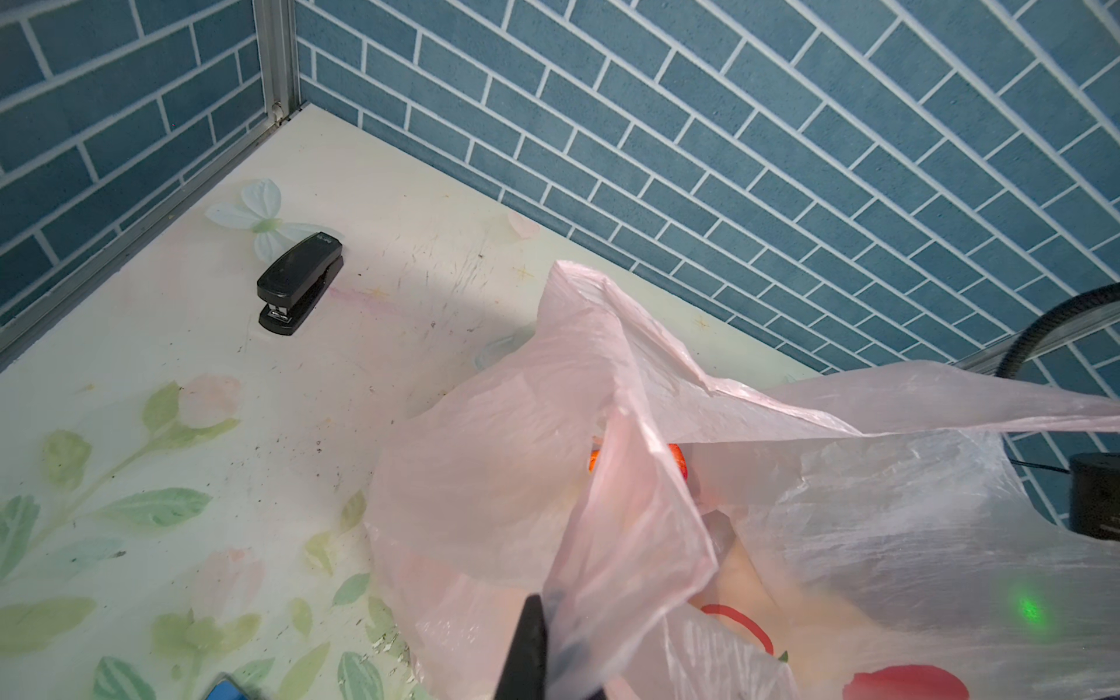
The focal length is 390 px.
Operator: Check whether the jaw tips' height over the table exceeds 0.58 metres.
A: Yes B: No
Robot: B
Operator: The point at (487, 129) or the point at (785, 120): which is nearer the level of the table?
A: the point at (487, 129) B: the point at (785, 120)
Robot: A
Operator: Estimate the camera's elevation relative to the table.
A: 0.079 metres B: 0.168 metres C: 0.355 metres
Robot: C
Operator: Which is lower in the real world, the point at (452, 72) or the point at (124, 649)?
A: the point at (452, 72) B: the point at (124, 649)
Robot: B
